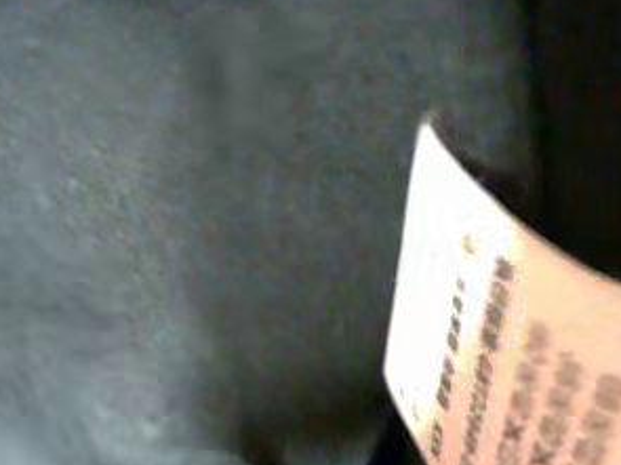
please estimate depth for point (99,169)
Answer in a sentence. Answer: The distance between the lens and point (99,169) is 0.09 m.
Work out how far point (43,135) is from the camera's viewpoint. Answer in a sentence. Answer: From the lens, point (43,135) is about 0.09 m away.
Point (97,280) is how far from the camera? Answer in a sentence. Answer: The depth at point (97,280) is 0.10 m.
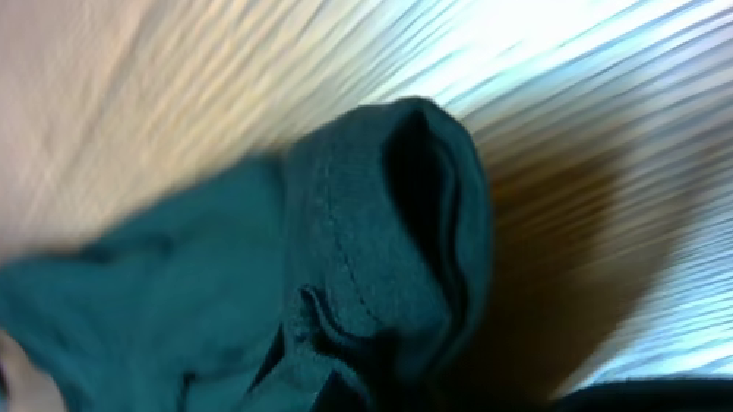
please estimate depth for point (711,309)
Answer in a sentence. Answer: The distance between the lens and point (711,309) is 0.19 m.
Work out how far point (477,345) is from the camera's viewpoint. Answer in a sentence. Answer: From the lens, point (477,345) is about 0.24 m away.
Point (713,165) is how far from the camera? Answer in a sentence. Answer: The depth at point (713,165) is 0.17 m.
